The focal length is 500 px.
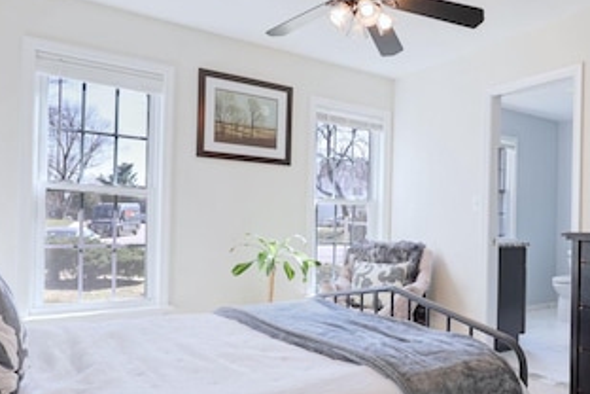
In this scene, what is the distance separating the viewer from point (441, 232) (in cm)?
423

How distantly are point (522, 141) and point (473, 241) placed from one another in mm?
2754

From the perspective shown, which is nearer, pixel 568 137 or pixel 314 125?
pixel 314 125

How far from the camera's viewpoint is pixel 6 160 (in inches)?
139

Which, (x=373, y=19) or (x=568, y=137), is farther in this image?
(x=568, y=137)

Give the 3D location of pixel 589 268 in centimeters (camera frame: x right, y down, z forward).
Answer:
(156, 37, 239)

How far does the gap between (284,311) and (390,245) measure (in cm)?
216

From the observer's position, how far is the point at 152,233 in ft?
13.0

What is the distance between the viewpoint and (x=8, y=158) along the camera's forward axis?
3.55 m

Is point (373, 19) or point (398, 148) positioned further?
point (398, 148)

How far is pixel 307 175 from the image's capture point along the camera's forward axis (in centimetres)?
449

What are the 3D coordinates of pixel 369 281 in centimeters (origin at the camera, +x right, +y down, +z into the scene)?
(65, 72, 418)

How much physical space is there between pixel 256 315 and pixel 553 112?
5153mm

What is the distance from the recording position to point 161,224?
3928 millimetres

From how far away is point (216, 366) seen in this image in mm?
1656

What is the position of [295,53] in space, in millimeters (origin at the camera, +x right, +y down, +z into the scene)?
(55, -1207, 4465)

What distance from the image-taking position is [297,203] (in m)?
4.44

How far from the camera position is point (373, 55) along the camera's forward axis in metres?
4.34

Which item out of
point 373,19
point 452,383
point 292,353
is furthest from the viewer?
point 373,19

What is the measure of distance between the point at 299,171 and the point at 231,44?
1.13 metres

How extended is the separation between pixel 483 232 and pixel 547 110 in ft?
9.46

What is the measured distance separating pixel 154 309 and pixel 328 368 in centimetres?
255

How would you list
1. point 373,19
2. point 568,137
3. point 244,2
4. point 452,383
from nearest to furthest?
1. point 452,383
2. point 373,19
3. point 244,2
4. point 568,137
